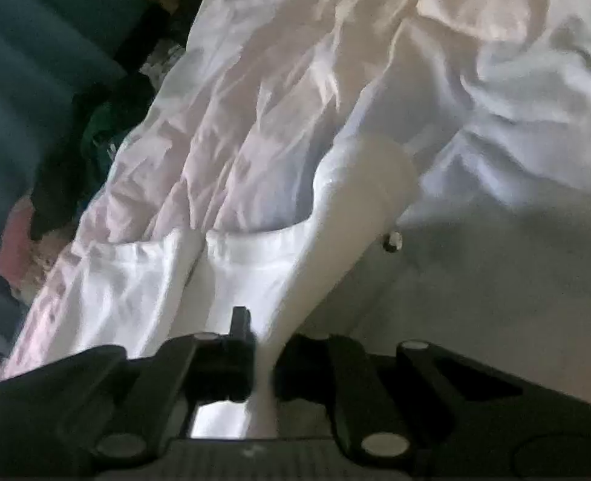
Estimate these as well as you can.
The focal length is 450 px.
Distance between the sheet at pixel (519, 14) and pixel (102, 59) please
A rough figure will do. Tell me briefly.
Measured in 3D, the distance from the sheet at pixel (519, 14) to pixel (102, 59) is 1449 mm.
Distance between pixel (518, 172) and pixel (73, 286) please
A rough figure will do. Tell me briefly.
Measured in 3D, the distance from pixel (518, 172) to pixel (73, 286) is 450 mm.
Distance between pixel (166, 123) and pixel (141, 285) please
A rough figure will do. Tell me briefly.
Measured in 3D, the distance from pixel (166, 123) to pixel (141, 285) is 218 mm.
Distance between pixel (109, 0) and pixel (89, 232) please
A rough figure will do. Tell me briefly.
Measured in 3D, the distance from pixel (109, 0) to pixel (89, 232) is 1223 mm.
